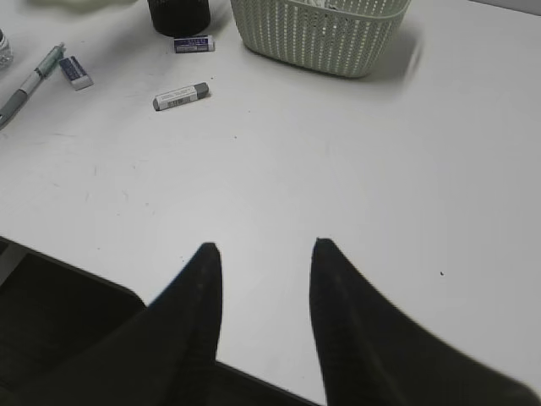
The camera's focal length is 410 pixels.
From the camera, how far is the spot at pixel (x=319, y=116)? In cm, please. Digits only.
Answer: 47.0
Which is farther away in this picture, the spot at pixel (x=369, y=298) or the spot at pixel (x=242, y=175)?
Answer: spot at pixel (x=242, y=175)
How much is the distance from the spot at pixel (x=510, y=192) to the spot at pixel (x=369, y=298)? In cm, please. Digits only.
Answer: 39.0
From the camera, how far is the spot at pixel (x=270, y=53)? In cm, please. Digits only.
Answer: 51.3
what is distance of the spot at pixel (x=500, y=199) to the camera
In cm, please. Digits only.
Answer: 40.8
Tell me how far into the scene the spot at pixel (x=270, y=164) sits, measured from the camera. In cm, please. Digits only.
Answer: 42.8
